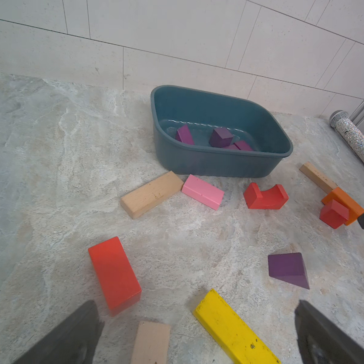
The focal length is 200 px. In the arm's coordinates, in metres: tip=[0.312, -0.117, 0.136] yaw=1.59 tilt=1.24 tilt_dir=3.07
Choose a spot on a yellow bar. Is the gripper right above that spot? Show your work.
Yellow bar: pixel (232, 328)
Where the gripper would land: (165, 343)
Gap right in the picture ~ 0.066 m
Gap up in the picture ~ 0.015 m
Picture right, in the arm's axes = (cos(yaw), sin(yaw)) = (cos(1.59), sin(1.59)) = (-0.019, 1.000)
Picture up, in the arm's axes = (-sin(yaw), cos(yaw)) = (-1.000, -0.019)
Move = gap right * picture right + gap up * picture up = 0.066 * (-0.019, 1.000) + 0.015 * (-1.000, -0.019) = (-0.016, 0.066) m
Target = tip + move = (0.312, -0.117) + (-0.016, 0.066) = (0.296, -0.051) m
Distance to move = sqrt((-0.016)**2 + 0.066**2) = 0.068 m
Lined up (within 0.02 m)? 0.068 >= 0.02, so no
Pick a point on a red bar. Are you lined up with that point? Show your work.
Red bar: pixel (114, 273)
Where the gripper would land: (165, 343)
Gap right in the picture ~ -0.056 m
Gap up in the picture ~ 0.049 m
Picture right, in the arm's axes = (cos(yaw), sin(yaw)) = (cos(1.59), sin(1.59)) = (-0.019, 1.000)
Picture up, in the arm's axes = (-sin(yaw), cos(yaw)) = (-1.000, -0.019)
Move = gap right * picture right + gap up * picture up = -0.056 * (-0.019, 1.000) + 0.049 * (-1.000, -0.019) = (-0.048, -0.057) m
Target = tip + move = (0.312, -0.117) + (-0.048, -0.057) = (0.264, -0.174) m
Distance to move = sqrt((-0.048)**2 + (-0.057)**2) = 0.075 m
Lined up (within 0.02 m)? 0.075 >= 0.02, so no
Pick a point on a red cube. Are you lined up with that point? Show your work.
Red cube: pixel (334, 212)
Where the gripper would land: (165, 343)
Gap right in the picture ~ 0.269 m
Gap up in the picture ~ 0.181 m
Picture right, in the arm's axes = (cos(yaw), sin(yaw)) = (cos(1.59), sin(1.59)) = (-0.019, 1.000)
Picture up, in the arm's axes = (-sin(yaw), cos(yaw)) = (-1.000, -0.019)
Move = gap right * picture right + gap up * picture up = 0.269 * (-0.019, 1.000) + 0.181 * (-1.000, -0.019) = (-0.186, 0.266) m
Target = tip + move = (0.312, -0.117) + (-0.186, 0.266) = (0.126, 0.149) m
Distance to move = sqrt((-0.186)**2 + 0.266**2) = 0.325 m
Lined up (within 0.02 m)? 0.325 >= 0.02, so no
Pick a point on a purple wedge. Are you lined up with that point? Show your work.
Purple wedge: pixel (288, 269)
Where the gripper would land: (165, 343)
Gap right in the picture ~ 0.154 m
Gap up in the picture ~ 0.081 m
Picture right, in the arm's axes = (cos(yaw), sin(yaw)) = (cos(1.59), sin(1.59)) = (-0.019, 1.000)
Picture up, in the arm's axes = (-sin(yaw), cos(yaw)) = (-1.000, -0.019)
Move = gap right * picture right + gap up * picture up = 0.154 * (-0.019, 1.000) + 0.081 * (-1.000, -0.019) = (-0.084, 0.152) m
Target = tip + move = (0.312, -0.117) + (-0.084, 0.152) = (0.228, 0.035) m
Distance to move = sqrt((-0.084)**2 + 0.152**2) = 0.174 m
Lined up (within 0.02 m)? 0.174 >= 0.02, so no
